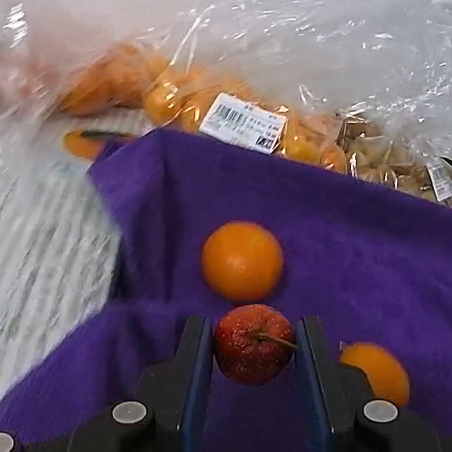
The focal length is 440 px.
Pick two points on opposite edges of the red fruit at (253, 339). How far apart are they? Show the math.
Actual size ≈ 2.2 cm
Opposite edges: (250, 305), (257, 384)
Size in the image = √((257 - 250)² + (384 - 305)²) = 79 px
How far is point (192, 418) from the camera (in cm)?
7.9
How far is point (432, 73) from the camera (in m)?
0.35
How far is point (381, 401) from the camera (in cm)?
7.9
